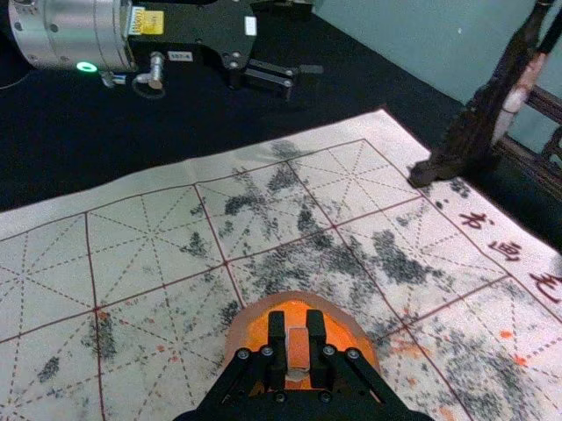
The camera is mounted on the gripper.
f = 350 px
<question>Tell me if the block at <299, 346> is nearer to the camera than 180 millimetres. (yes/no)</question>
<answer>yes</answer>
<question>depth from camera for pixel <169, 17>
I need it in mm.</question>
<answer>approx. 262 millimetres</answer>
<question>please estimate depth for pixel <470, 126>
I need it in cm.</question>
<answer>approx. 29.9 centimetres</answer>
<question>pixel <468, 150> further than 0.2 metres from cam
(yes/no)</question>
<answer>yes</answer>
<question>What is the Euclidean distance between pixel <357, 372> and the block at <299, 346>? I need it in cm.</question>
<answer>approx. 2.6 centimetres</answer>
